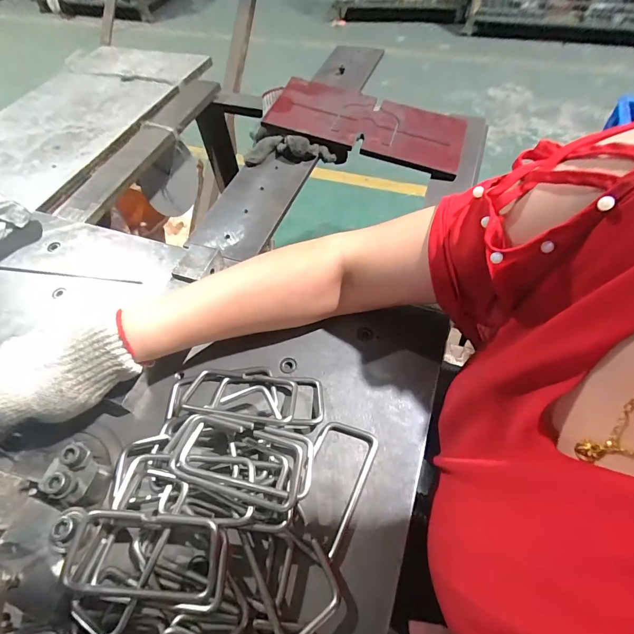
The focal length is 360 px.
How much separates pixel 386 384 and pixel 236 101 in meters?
0.731

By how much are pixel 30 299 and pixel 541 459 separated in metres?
0.542

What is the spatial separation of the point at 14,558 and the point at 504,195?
1.454 ft

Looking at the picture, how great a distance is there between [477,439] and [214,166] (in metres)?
0.904

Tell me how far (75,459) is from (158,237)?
849mm

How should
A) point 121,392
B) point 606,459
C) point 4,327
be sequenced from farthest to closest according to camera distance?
point 4,327 → point 121,392 → point 606,459

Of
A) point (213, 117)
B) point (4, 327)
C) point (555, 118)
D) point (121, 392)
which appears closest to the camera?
point (121, 392)

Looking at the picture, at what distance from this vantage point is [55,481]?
0.930 feet

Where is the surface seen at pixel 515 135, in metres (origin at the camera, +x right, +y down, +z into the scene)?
(1.140, -1.040, 2.078)

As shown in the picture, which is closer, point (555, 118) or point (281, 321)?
point (281, 321)

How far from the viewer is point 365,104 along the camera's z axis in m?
0.613

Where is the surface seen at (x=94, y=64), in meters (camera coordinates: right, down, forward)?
(-0.529, -0.599, 0.860)

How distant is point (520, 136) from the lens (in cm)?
205.4

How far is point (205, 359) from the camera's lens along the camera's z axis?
14.74 inches

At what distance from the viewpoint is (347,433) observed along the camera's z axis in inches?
12.89

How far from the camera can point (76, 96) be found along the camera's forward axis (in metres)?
0.758

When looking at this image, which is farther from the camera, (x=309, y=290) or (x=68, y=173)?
(x=68, y=173)

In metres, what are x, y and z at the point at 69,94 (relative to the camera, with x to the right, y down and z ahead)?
(-0.526, -0.475, 0.771)

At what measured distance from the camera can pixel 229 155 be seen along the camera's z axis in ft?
2.931

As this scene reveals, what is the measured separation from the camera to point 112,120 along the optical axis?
0.698 meters

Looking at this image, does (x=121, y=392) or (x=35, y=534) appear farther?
(x=121, y=392)

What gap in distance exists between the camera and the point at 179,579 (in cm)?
27.3

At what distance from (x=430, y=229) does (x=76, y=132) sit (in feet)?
2.351
